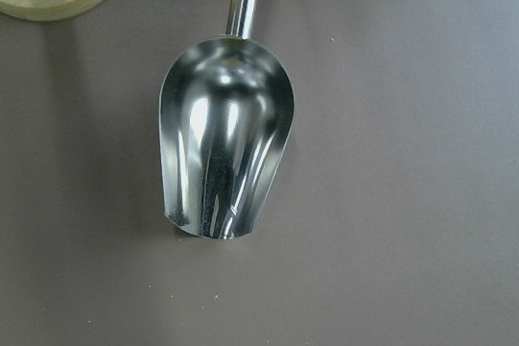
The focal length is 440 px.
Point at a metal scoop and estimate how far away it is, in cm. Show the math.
Location: (226, 100)
Edges: (160, 114), (292, 114)
Size in pixels = 292 − 160 = 132 px
Actual size ≈ 9.5 cm
Distance = focal length × actual size / size in pixels = 440 × 9.5 / 132 = 31.7 cm
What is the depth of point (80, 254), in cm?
35.0
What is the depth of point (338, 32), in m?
0.36
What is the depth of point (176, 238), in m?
0.35
